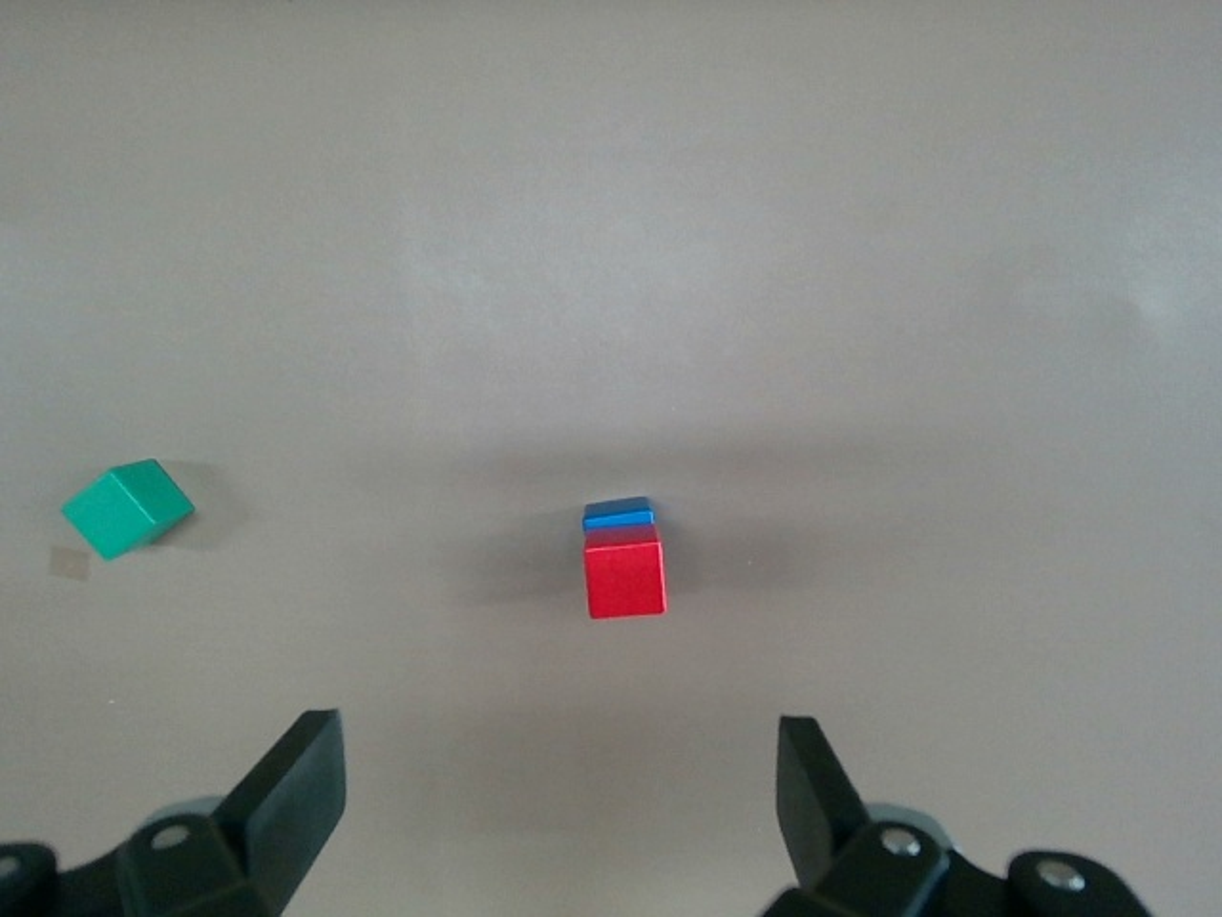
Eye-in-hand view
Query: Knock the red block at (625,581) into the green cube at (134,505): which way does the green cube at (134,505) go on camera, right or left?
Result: left
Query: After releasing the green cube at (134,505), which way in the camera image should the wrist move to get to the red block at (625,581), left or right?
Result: right
